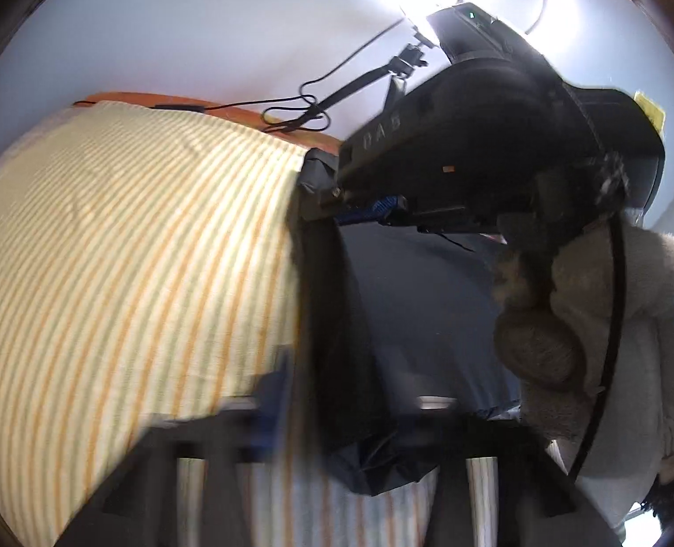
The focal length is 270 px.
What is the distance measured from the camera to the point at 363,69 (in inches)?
11.52

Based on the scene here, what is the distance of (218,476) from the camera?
4.8 centimetres

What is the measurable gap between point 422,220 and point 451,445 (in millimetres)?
111

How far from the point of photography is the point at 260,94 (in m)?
0.310

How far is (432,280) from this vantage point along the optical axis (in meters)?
0.214

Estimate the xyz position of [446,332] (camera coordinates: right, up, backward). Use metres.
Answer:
(0.083, -0.044, -0.191)

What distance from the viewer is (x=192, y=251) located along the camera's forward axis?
0.463ft

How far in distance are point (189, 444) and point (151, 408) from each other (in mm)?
43

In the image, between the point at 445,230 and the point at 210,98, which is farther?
the point at 210,98

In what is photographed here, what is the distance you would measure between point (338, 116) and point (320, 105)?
0.245 ft

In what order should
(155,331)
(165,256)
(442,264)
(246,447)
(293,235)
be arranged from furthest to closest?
(442,264) > (293,235) > (165,256) > (155,331) > (246,447)

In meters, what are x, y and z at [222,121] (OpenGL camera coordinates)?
(-0.127, 0.171, -0.249)

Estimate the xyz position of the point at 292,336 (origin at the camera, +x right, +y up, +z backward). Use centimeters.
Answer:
(-2.4, -3.3, -13.9)

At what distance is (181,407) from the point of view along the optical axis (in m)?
0.091

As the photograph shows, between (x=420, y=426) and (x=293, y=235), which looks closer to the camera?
(x=420, y=426)

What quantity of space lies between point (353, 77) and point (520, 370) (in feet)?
1.260

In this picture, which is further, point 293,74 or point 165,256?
point 293,74

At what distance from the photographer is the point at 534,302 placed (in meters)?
0.065

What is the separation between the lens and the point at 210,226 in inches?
6.23

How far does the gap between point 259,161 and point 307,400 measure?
0.207m

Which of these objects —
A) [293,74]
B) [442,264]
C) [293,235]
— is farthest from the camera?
[293,74]

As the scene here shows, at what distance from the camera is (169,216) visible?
147 mm

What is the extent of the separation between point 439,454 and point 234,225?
16.8 centimetres
